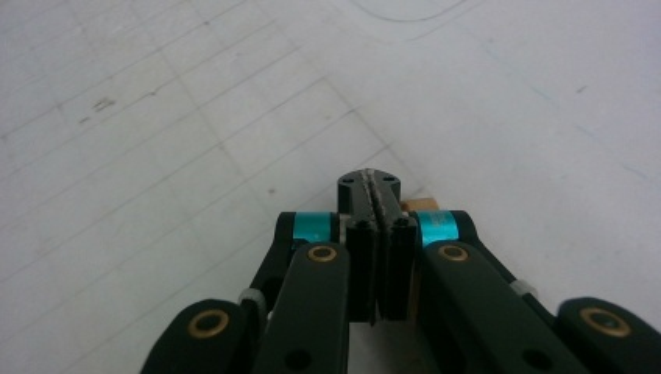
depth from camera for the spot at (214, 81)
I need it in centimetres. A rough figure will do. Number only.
14
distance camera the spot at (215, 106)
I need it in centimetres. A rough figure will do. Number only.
13
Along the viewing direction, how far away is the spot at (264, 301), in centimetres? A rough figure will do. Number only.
7
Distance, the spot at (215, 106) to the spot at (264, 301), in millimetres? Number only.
91
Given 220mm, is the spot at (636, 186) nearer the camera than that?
Yes
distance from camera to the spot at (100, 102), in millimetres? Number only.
139
